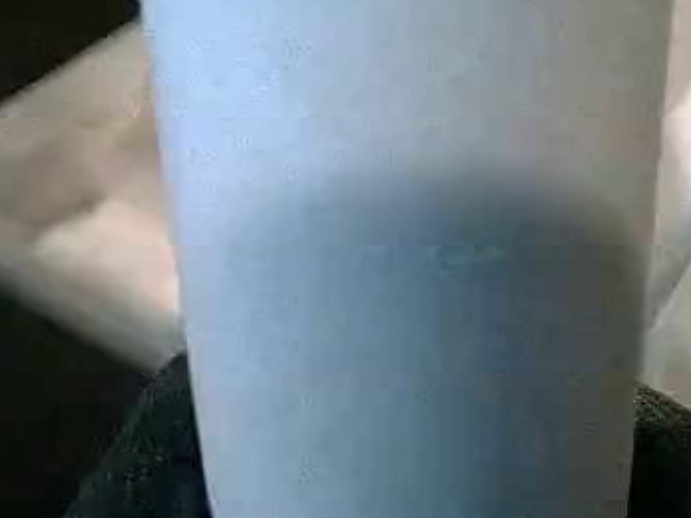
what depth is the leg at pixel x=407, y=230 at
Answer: 2.4 inches
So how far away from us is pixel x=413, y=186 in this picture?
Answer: 2.4 inches
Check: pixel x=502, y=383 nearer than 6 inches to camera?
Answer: Yep
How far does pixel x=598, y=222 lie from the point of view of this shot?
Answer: 2.5 inches
